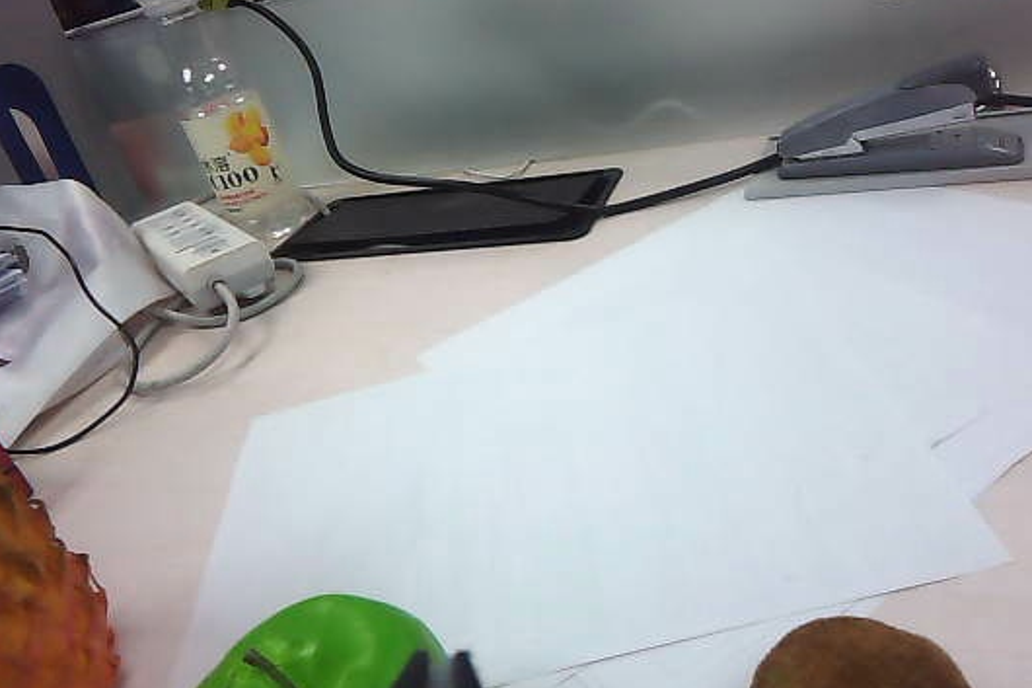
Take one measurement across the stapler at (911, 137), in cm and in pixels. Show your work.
Actual span ≈ 6.4 cm
Opposite edges: (907, 77), (915, 184)
Span in pixels = sqrt((915 - 907)^2 + (184 - 77)^2) = 107 px
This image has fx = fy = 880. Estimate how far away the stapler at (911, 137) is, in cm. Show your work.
Depth = focal length * actual span / span in pixels = 880 * 6.4 / 107 = 52.6 cm
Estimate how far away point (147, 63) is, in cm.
80.3
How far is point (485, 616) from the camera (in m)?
0.322
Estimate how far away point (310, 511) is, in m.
0.402
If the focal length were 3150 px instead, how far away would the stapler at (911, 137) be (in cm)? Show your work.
Depth = focal length * actual span / span in pixels = 3150 * 6.4 / 107 = 188.4 cm
